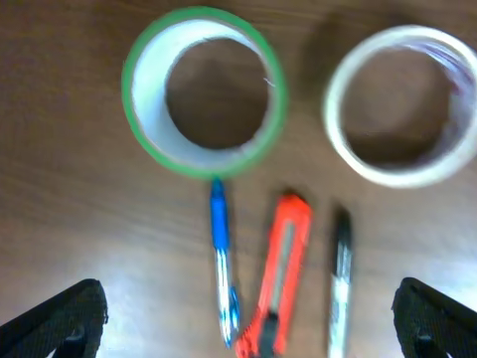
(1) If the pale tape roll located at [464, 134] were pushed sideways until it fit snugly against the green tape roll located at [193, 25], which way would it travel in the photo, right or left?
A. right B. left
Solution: B
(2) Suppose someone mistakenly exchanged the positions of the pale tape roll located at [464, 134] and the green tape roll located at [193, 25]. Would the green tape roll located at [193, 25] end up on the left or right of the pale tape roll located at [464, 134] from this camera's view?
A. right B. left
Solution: A
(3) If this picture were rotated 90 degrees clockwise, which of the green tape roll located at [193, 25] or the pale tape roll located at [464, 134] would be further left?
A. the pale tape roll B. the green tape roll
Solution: A
